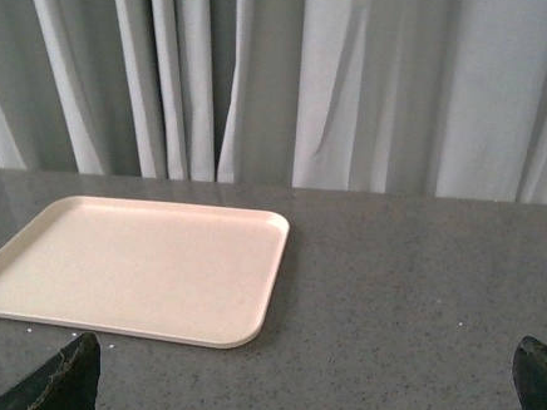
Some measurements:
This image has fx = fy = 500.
Query: How far off is the spot at pixel (223,179) from whoever took this picture?
Result: Its depth is about 710 millimetres.
Query: is there a plate here
Yes or no?
Result: yes
Query: The spot at pixel (447,312) — depth?
Result: 464 millimetres from the camera.
